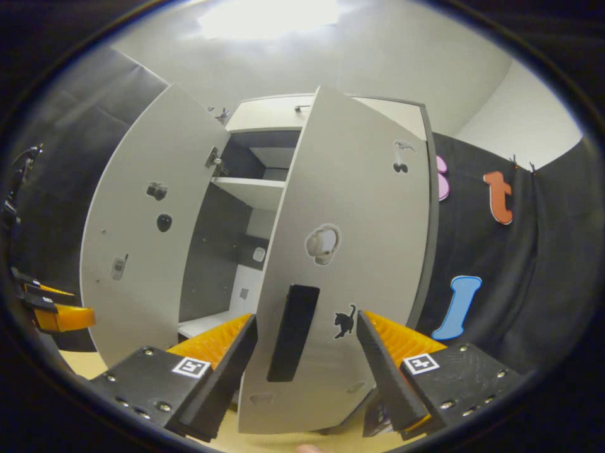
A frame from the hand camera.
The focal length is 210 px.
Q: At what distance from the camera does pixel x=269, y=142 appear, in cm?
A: Approx. 51.6 centimeters
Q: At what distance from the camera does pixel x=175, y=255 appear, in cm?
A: Approx. 37.0 centimeters
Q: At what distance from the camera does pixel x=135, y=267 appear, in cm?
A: Approx. 26.5 centimeters
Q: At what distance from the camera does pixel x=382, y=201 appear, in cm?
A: Approx. 26.1 centimeters
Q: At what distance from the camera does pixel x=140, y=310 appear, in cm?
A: Approx. 26.7 centimeters
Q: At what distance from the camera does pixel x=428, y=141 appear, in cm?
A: Approx. 34.9 centimeters
